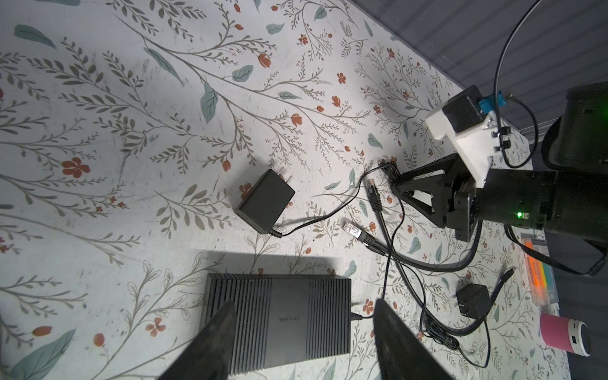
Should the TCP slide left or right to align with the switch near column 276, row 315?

left

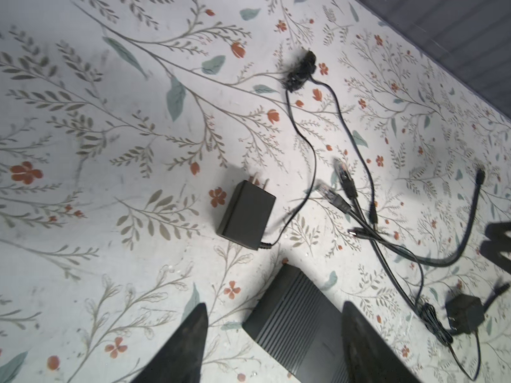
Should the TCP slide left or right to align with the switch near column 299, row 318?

right

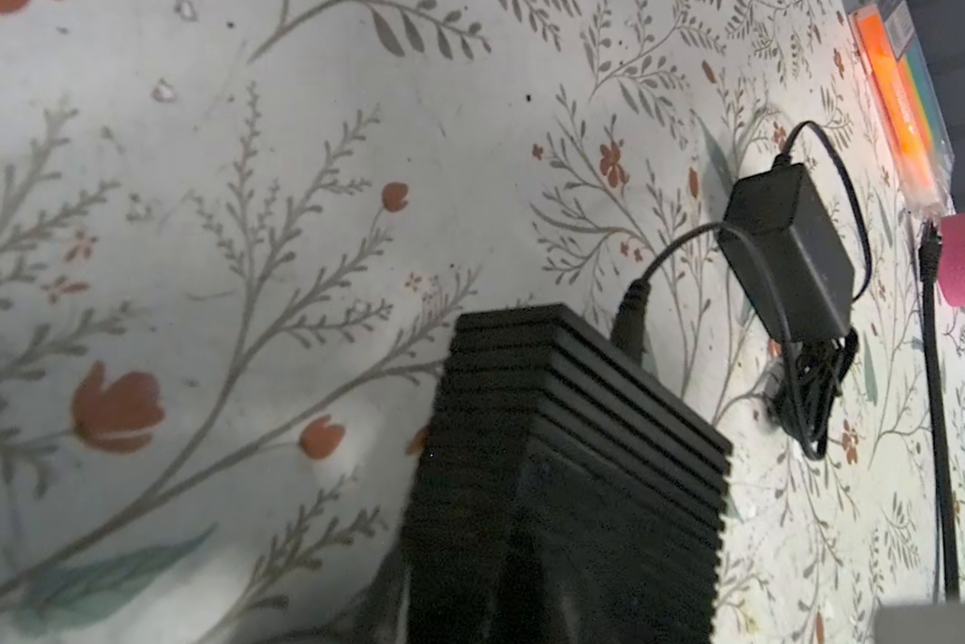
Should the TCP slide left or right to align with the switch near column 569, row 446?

right

